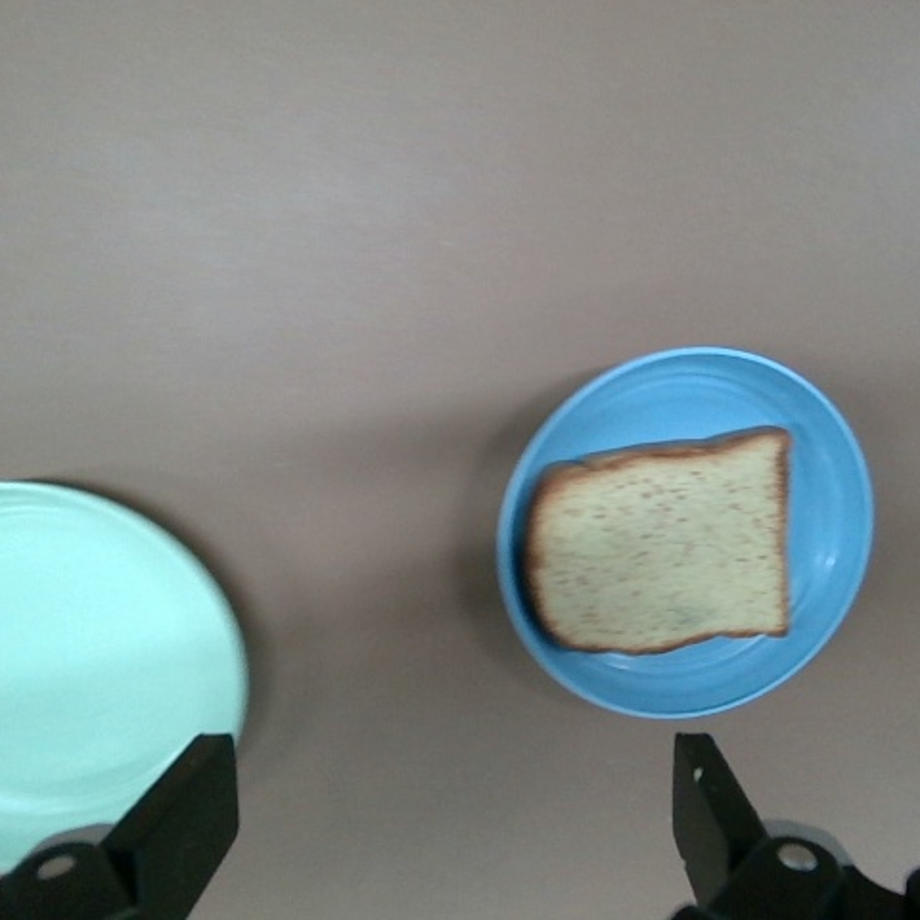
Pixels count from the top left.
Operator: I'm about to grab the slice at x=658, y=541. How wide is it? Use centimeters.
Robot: about 13.9 cm
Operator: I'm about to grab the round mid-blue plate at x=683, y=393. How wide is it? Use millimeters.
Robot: about 200 mm
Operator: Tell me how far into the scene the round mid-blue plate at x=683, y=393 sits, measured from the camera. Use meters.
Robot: about 0.384 m
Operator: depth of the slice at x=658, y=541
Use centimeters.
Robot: about 38.2 cm
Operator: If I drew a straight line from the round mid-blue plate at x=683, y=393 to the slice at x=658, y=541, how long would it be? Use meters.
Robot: about 0.077 m
